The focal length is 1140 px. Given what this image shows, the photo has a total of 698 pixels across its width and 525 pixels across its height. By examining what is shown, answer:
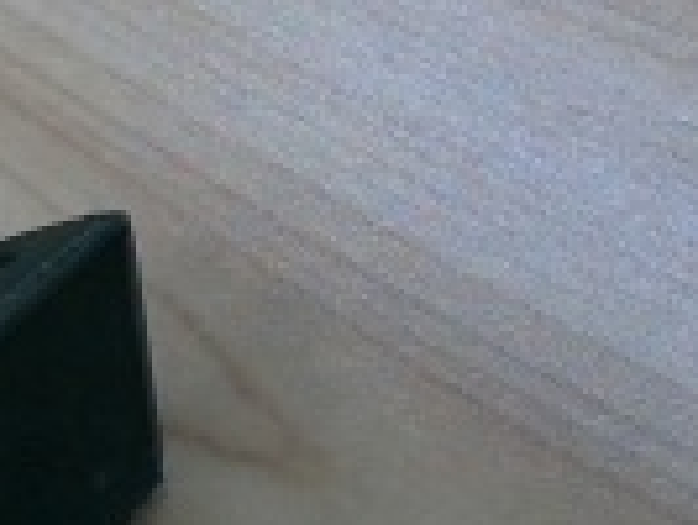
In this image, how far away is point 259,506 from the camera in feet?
0.329

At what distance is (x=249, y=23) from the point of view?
0.120m

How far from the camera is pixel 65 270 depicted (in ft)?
0.264

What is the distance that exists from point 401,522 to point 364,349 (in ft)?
0.051

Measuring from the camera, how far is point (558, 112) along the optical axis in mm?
109

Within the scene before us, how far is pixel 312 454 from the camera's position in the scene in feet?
0.332

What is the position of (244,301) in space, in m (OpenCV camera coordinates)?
(-0.009, 0.003, 0.108)

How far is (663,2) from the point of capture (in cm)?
11.2

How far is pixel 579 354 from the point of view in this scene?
100mm

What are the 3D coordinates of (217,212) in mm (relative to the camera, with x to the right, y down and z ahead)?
(-12, -5, 112)

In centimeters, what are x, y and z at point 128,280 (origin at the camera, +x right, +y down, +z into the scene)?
(-1.5, 0.1, 8.7)

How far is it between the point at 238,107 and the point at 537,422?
44 millimetres

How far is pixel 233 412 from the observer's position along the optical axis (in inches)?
4.10

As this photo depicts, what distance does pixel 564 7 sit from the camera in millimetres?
114

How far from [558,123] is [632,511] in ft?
0.123
